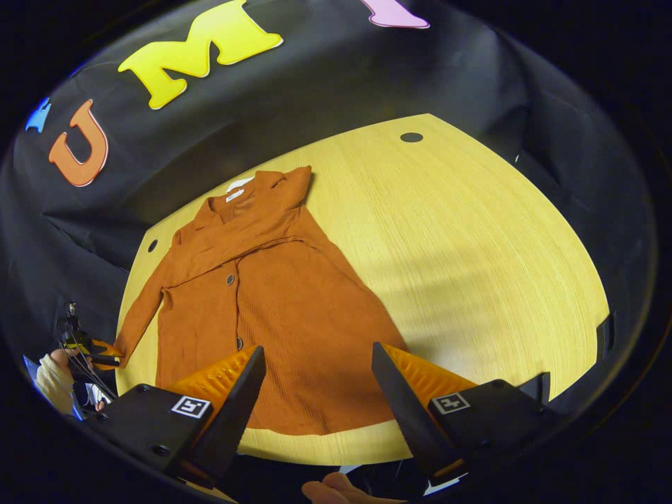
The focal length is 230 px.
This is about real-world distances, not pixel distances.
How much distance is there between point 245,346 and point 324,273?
168mm

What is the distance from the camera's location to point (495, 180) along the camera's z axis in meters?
0.31

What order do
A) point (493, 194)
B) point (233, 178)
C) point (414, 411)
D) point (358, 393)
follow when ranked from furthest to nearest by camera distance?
point (233, 178) → point (493, 194) → point (358, 393) → point (414, 411)

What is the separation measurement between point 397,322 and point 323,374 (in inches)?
4.50

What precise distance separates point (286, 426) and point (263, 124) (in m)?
0.67

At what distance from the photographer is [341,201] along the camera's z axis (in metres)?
0.40

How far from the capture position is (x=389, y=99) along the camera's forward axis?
45.4cm

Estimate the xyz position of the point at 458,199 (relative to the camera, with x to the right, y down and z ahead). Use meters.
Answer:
(0.201, -0.097, 0.319)

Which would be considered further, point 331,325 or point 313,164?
point 313,164

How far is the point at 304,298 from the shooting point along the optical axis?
0.30 meters

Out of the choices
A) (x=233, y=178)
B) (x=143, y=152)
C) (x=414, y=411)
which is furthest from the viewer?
(x=233, y=178)

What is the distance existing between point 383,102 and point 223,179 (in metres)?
0.53

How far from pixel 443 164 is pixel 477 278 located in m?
0.27

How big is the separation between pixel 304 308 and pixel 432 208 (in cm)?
25.8

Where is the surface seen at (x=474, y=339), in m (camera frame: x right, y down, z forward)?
(0.165, 0.113, 0.207)

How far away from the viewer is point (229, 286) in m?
0.35

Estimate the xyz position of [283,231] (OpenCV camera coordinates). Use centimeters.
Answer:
(-8.9, -4.0, 37.1)

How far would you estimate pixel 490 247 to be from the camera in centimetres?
26.0

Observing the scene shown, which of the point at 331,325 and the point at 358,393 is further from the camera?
the point at 331,325

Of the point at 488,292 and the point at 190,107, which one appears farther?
the point at 190,107

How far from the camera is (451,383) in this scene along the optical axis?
8.2cm

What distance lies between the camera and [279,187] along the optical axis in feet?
1.50

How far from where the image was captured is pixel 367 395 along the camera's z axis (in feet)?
0.67
